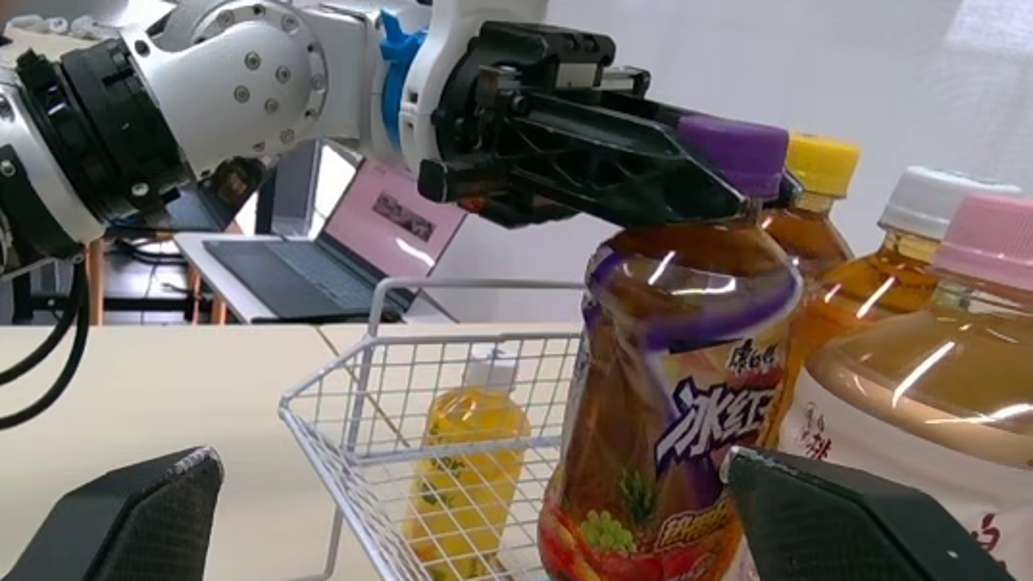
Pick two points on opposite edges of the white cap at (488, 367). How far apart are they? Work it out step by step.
Actual size ≈ 2.8 cm
Edges: (467, 365), (517, 370)
Apparent size = √((517 - 467)² + (370 - 365)²) = 50 px
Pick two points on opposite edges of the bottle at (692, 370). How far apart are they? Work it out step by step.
Actual size ≈ 5.3 cm
Edges: (582, 349), (776, 387)
Apparent size = √((776 - 582)² + (387 - 349)²) = 198 px
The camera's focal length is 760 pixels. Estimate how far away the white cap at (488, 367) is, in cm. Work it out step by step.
Depth = focal length × actual size / apparent size = 760 × 2.8 / 50 = 42.6 cm
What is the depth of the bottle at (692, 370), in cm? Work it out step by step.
Depth = focal length × actual size / apparent size = 760 × 5.3 / 198 = 20.3 cm
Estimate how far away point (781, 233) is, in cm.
25.3
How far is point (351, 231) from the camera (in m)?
1.291
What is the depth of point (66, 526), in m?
0.072
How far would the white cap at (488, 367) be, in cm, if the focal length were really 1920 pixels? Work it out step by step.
Depth = focal length × actual size / apparent size = 1920 × 2.8 / 50 = 107.5 cm
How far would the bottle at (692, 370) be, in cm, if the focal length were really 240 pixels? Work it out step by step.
Depth = focal length × actual size / apparent size = 240 × 5.3 / 198 = 6.4 cm
